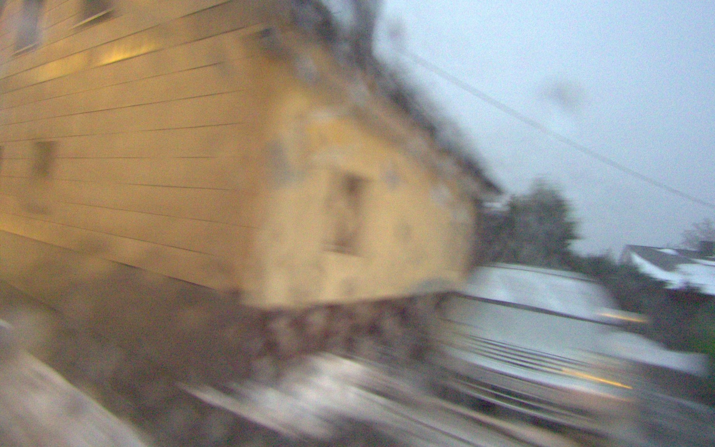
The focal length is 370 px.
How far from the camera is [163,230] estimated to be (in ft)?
11.1

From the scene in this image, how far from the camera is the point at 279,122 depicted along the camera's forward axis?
3374 mm

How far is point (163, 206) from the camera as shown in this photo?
342 cm

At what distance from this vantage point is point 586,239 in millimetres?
10746

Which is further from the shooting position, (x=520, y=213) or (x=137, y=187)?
(x=520, y=213)

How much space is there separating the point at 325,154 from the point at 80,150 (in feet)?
10.9

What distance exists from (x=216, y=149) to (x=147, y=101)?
4.11ft

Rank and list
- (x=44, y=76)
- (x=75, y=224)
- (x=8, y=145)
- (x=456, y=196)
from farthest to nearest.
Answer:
(x=456, y=196) > (x=8, y=145) > (x=44, y=76) > (x=75, y=224)

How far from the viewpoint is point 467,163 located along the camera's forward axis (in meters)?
7.05

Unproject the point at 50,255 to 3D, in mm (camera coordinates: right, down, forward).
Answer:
(-3871, 265, 4605)

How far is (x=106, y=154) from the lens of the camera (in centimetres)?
402

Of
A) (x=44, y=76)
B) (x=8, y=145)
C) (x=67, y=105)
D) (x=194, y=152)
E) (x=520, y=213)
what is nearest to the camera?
(x=194, y=152)

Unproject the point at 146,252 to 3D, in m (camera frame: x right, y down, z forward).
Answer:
(-2.01, 0.17, 3.47)

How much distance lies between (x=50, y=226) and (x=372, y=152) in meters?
4.18

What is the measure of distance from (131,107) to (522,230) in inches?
338

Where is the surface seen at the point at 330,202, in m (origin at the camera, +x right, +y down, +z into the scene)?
(-0.27, -0.30, 3.60)

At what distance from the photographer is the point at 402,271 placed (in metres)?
5.93

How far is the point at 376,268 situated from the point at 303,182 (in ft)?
6.34

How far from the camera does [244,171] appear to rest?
3.07 meters

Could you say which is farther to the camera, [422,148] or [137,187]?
[422,148]

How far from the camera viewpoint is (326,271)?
4.18 m

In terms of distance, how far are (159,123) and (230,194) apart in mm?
1230

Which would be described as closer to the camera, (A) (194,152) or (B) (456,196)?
(A) (194,152)
